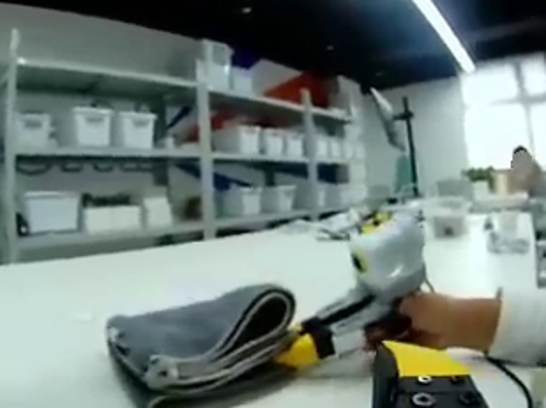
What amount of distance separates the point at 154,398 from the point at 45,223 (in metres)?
2.26

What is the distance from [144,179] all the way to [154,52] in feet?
4.11

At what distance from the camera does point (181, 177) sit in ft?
11.27

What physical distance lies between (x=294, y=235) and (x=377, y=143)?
4.96 metres

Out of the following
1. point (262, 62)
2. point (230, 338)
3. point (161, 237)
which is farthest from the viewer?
point (262, 62)

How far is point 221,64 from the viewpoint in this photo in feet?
10.44

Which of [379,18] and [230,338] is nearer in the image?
[230,338]

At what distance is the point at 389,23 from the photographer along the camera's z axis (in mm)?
4049

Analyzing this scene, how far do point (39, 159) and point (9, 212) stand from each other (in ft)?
2.53

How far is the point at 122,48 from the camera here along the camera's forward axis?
297.0 cm

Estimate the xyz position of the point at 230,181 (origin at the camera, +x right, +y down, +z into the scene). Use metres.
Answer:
(-0.453, -0.246, 4.013)

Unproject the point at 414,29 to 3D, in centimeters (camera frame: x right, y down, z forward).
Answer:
(194.5, -213.6, 423.5)

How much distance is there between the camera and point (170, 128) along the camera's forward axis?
332.0cm

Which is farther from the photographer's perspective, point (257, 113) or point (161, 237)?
point (257, 113)

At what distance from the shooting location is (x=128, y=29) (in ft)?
9.90

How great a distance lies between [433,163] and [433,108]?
916 mm

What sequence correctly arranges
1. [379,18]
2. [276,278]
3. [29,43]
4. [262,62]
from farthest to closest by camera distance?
[262,62], [379,18], [29,43], [276,278]

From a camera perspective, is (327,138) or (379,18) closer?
(379,18)

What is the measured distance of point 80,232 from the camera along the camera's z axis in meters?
2.26

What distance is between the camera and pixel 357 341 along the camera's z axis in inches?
14.12

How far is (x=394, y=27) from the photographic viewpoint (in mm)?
4142

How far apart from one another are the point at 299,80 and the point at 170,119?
8.093 feet

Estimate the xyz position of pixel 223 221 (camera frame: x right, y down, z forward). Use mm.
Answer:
(-405, 145, 3083)
